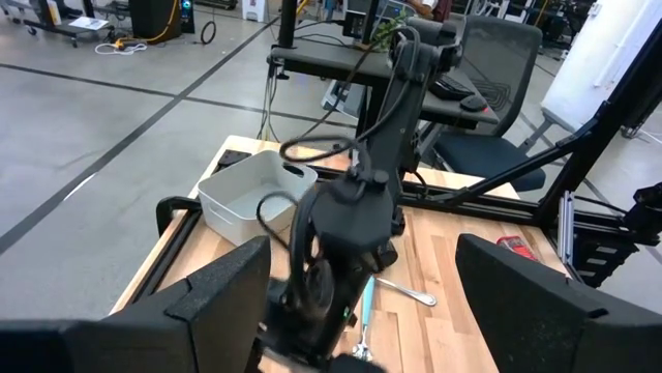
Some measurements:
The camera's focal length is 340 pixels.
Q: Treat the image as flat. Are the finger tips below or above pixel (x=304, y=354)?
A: above
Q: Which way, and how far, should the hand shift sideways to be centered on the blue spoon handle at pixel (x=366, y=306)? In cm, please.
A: right: 3.9
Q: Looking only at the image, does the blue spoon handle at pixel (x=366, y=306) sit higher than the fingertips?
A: no
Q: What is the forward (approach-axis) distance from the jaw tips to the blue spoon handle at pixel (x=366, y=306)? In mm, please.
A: 328
